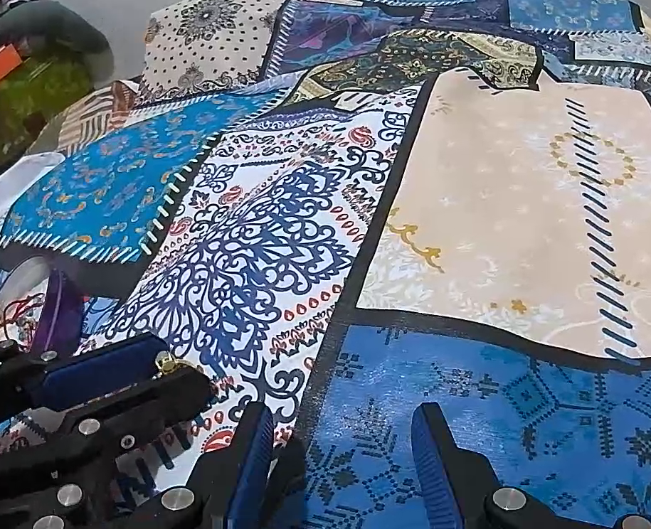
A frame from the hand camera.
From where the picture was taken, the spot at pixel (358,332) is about 0.151 m away.
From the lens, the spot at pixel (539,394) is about 0.120 m away.
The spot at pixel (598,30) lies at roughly 0.451 m from the camera.
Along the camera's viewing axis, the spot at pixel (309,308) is 0.163 m out.
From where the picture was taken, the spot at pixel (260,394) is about 0.146 m away.
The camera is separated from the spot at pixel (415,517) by 0.098 m.
